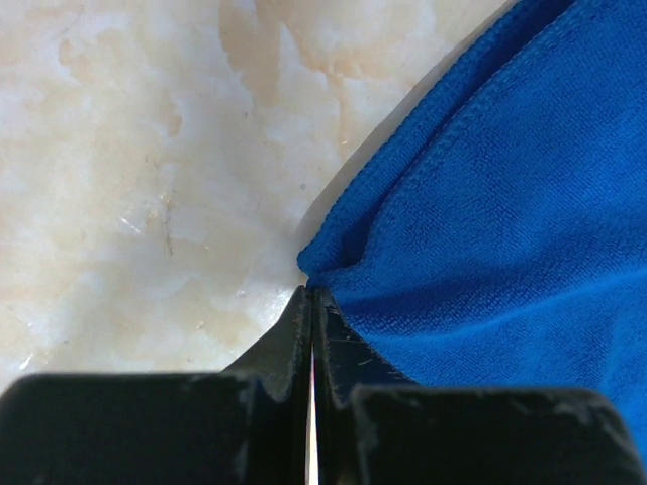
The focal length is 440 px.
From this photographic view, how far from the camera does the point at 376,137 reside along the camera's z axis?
139 mm

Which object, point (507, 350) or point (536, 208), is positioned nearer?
point (536, 208)

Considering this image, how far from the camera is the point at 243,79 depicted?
4.91 inches

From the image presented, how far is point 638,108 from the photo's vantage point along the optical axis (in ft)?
0.490

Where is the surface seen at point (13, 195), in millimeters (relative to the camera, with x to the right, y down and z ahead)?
(-92, -14, 126)

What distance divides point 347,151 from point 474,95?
0.043 m

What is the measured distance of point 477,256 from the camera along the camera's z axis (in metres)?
0.161

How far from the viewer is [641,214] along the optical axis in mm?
166

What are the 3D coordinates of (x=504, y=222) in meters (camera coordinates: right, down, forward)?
(0.065, -0.007, 0.157)

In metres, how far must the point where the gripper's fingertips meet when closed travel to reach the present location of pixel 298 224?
0.026

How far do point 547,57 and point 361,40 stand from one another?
6.0 centimetres

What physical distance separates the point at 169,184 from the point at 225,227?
0.022 meters

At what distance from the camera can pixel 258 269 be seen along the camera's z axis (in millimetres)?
150

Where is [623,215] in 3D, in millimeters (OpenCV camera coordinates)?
(112, -10, 165)

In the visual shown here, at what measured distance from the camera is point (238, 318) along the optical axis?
0.157 meters

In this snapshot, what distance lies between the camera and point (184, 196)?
0.135m

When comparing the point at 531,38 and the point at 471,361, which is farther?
the point at 471,361

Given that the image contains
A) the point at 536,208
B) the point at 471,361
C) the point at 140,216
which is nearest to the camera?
the point at 140,216

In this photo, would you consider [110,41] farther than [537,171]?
No

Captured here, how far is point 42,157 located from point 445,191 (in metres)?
0.125

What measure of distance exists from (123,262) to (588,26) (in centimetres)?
16.5

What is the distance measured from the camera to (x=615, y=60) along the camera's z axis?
0.464ft

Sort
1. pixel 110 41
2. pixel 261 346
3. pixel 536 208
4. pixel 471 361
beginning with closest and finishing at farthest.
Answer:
pixel 261 346 → pixel 110 41 → pixel 536 208 → pixel 471 361

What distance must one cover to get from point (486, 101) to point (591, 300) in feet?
0.320

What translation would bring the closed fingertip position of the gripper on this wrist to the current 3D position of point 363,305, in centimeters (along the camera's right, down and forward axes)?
(1.8, 0.4, 1.1)

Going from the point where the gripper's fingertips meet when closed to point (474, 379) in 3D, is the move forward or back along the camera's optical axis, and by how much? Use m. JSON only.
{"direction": "forward", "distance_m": 0.038}

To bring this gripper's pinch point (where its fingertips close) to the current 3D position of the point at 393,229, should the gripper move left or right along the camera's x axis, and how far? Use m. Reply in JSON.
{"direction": "right", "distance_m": 0.027}
